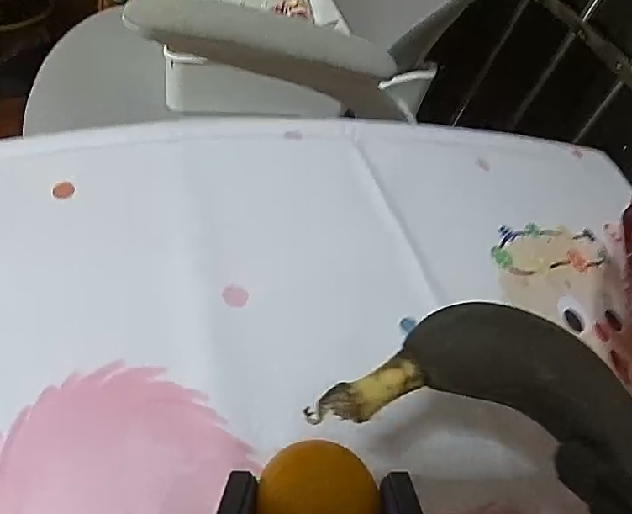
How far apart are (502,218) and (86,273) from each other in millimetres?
268

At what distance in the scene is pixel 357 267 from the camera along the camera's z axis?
0.912 feet

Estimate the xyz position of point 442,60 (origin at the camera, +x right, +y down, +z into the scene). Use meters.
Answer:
(0.239, -0.387, 0.933)

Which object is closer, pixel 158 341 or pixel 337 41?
pixel 158 341

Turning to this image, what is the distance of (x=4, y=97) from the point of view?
122.2 cm

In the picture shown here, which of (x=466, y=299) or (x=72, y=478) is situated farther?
(x=466, y=299)

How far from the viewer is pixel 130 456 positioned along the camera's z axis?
0.604ft

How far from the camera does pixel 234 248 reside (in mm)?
262

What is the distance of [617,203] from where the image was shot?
434mm

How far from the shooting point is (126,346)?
213 mm

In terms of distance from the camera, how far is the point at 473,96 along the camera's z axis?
2.872ft

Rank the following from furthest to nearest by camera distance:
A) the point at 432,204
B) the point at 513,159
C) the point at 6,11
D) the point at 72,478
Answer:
1. the point at 6,11
2. the point at 513,159
3. the point at 432,204
4. the point at 72,478

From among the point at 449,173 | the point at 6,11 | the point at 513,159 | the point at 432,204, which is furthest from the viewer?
the point at 6,11

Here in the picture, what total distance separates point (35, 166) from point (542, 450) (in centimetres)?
31.8

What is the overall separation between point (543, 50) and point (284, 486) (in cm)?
80.1

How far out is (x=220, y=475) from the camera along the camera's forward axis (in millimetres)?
190

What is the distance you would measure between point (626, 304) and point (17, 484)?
398mm

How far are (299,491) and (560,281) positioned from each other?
28.5 centimetres

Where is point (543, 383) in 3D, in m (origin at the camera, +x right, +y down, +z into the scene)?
(0.076, 0.039, 0.157)

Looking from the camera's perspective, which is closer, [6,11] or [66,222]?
[66,222]

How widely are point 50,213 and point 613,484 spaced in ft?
0.909

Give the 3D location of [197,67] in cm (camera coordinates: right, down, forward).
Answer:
(-13.1, -22.1, 55.8)

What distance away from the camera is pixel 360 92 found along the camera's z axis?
1.473ft
